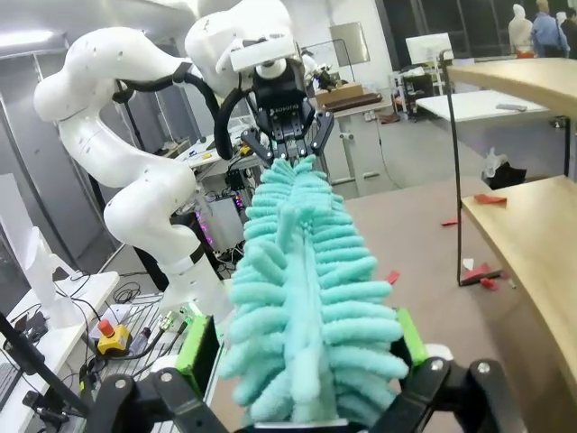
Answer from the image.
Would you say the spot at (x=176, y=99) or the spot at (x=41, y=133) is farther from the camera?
spot at (x=176, y=99)
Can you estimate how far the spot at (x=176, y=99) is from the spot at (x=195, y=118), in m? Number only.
0.56
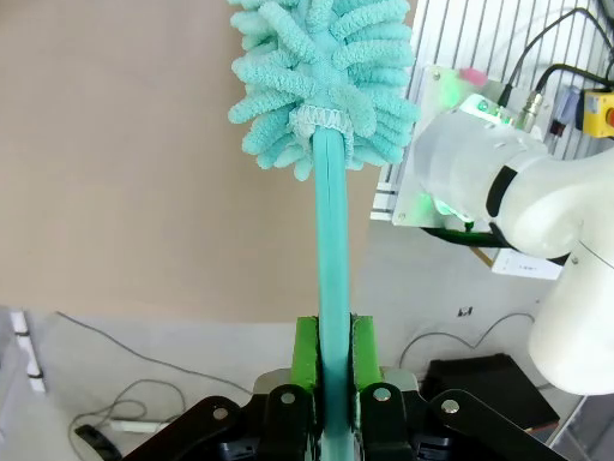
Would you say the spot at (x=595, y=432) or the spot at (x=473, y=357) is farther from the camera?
spot at (x=595, y=432)
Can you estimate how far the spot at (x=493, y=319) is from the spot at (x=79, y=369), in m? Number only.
1.81
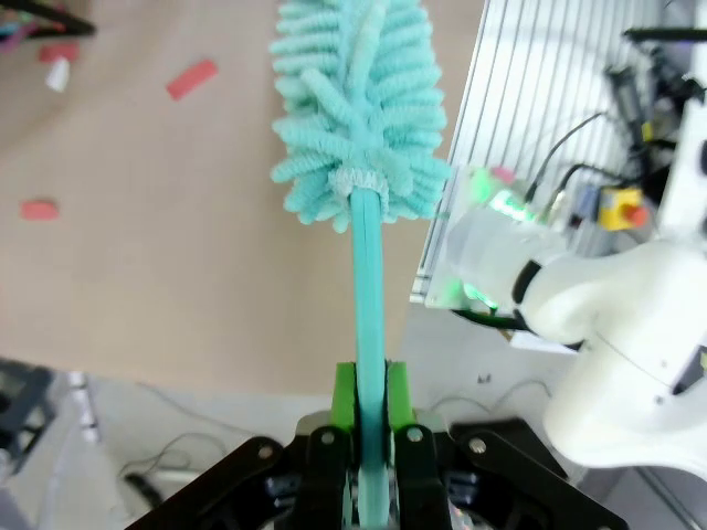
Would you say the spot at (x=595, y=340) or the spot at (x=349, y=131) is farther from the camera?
spot at (x=595, y=340)
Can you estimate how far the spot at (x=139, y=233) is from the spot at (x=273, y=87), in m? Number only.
0.20
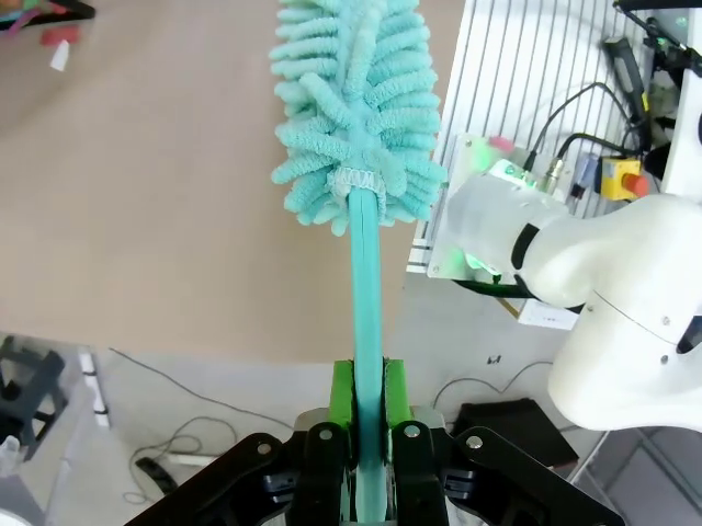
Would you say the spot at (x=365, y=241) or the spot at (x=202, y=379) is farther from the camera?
spot at (x=202, y=379)
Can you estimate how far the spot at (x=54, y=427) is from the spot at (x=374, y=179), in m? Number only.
2.24
